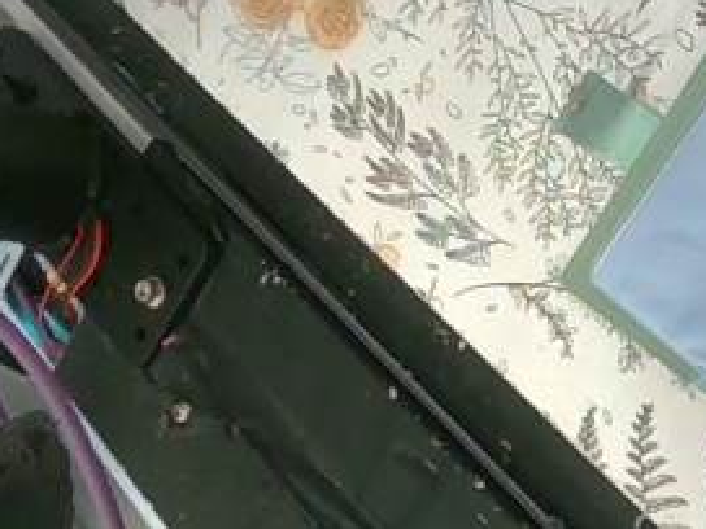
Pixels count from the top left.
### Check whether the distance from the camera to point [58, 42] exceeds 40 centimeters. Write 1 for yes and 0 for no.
1

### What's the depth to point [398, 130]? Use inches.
Roughly 17.0 inches.

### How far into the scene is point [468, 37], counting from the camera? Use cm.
Its depth is about 41.7 centimeters.

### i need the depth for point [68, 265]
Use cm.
Its depth is about 52.4 centimeters.

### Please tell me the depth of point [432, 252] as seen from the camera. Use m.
Maybe 0.417 meters.

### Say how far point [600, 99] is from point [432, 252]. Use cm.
About 8.8 centimeters.

